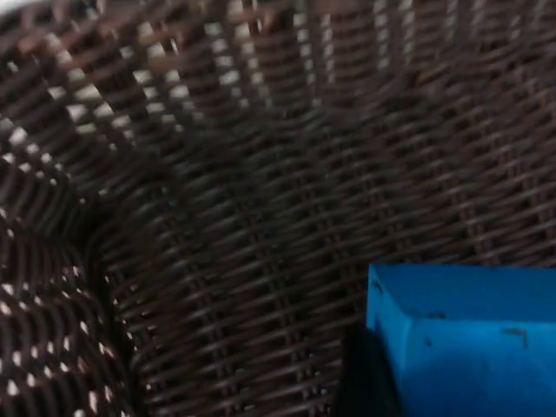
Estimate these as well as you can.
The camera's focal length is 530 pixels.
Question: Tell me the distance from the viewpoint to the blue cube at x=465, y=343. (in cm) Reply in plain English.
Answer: Its depth is about 8.9 cm.

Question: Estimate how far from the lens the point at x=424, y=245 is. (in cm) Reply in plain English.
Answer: It's roughly 17.3 cm from the lens.

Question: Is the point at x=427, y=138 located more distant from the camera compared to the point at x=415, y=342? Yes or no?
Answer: yes

